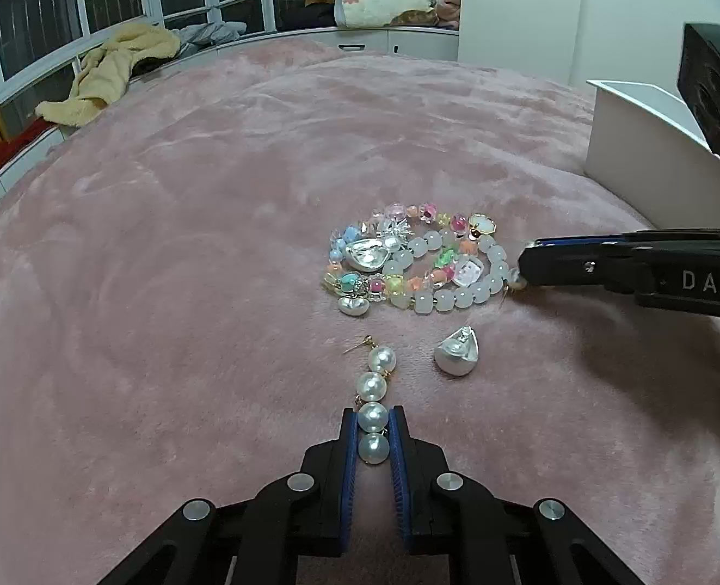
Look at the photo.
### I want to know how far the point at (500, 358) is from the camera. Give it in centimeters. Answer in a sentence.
The camera is separated from the point at (500, 358) by 12.7 cm.

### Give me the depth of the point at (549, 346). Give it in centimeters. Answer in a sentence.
The camera sees the point at (549, 346) at a depth of 12.8 cm.

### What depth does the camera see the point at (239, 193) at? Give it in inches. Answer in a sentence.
Measured from the camera, the point at (239, 193) is 8.1 in away.

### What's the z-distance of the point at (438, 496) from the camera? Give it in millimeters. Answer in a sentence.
The z-distance from the camera to the point at (438, 496) is 66 mm.

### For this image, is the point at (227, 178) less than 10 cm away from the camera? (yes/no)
no

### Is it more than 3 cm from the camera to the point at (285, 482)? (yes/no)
yes

